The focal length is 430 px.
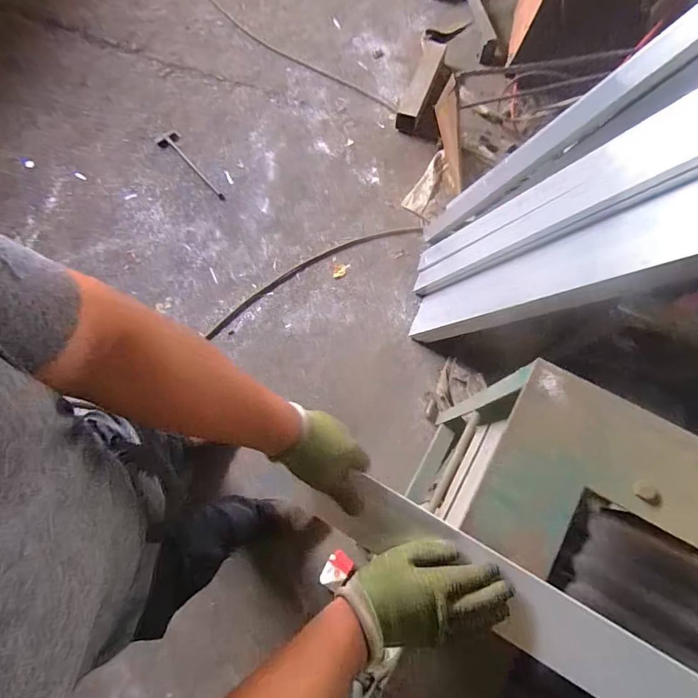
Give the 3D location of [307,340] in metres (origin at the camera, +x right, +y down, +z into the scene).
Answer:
(-0.140, -0.028, 1.430)

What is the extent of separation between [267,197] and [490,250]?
800 millimetres

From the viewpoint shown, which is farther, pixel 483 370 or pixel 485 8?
pixel 485 8

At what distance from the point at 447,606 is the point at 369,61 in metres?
1.76

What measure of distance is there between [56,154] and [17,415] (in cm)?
177.3

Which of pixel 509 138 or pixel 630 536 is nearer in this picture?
pixel 630 536

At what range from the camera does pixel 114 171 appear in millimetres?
1576

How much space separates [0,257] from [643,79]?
1.03 m

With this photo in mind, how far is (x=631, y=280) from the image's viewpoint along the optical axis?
724 millimetres

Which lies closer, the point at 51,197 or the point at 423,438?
the point at 423,438

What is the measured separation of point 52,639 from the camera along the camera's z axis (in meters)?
0.26

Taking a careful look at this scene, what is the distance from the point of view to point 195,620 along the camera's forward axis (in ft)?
4.31

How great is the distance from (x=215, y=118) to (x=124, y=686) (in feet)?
6.09

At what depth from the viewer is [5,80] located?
1.72 metres

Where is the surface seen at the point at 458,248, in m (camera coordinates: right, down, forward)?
(0.323, -0.295, 1.250)

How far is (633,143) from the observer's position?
769mm

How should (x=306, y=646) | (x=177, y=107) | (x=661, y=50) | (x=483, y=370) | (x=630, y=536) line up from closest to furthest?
(x=306, y=646), (x=630, y=536), (x=661, y=50), (x=483, y=370), (x=177, y=107)

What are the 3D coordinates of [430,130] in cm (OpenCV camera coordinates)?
(30.5, -81.7, 158.9)

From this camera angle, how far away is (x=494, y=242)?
1094mm

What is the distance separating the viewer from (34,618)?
253 mm

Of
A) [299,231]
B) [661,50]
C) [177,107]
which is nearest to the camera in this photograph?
[661,50]

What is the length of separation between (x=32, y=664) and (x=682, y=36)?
3.770 feet

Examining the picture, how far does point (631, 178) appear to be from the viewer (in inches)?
29.25
